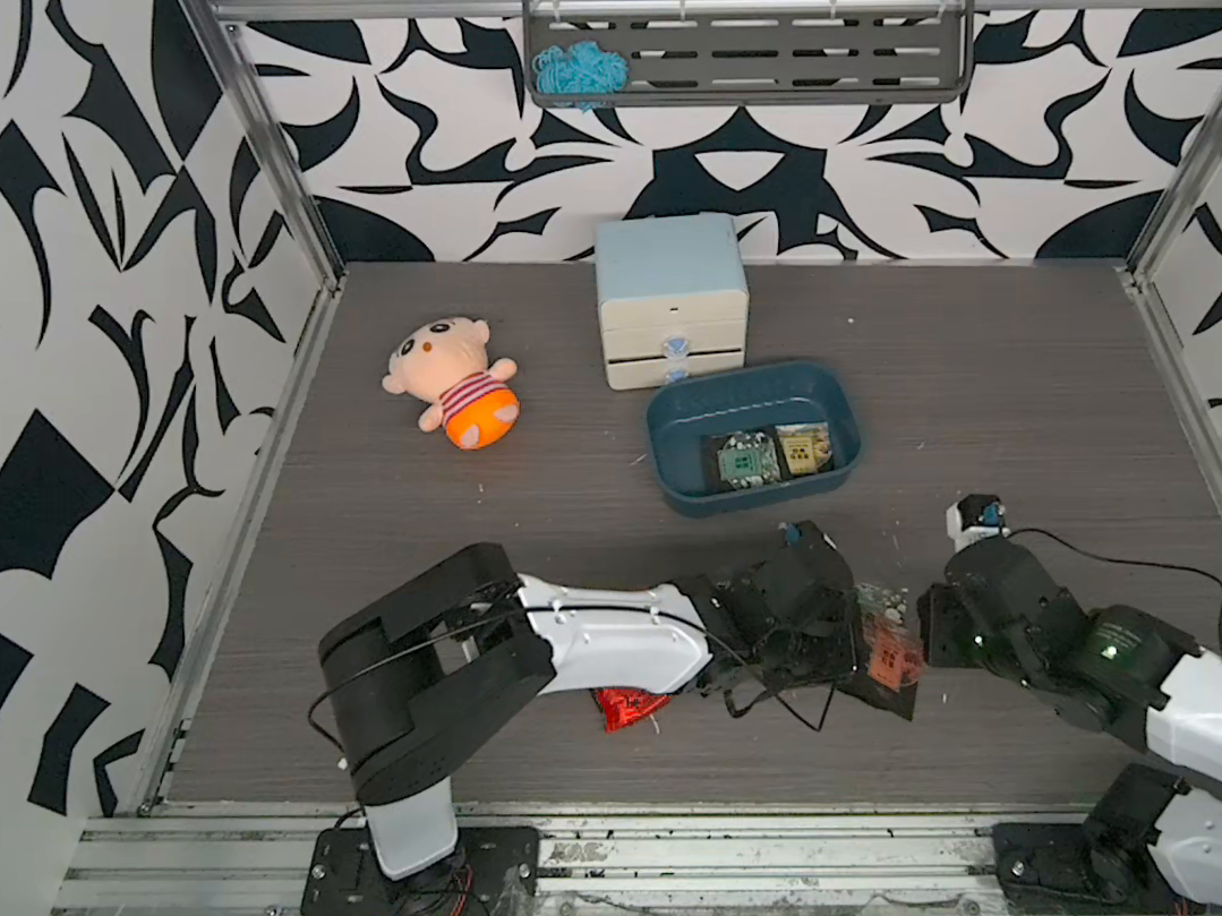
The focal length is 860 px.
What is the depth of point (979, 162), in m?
1.137
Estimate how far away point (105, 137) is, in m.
0.809
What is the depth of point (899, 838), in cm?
78.3
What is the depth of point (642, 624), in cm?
58.5
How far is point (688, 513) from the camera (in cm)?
95.7
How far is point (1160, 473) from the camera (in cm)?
103.1
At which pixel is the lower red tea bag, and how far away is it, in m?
(618, 707), 0.826 m
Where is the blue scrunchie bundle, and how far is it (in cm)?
(587, 66), 92.5 cm
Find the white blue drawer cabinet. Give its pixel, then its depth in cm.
(674, 290), 98.6 cm
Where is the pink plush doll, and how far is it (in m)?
(447, 365), 1.020 m
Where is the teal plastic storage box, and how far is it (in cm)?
(770, 429), 104.2 cm
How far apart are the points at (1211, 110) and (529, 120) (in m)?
0.850
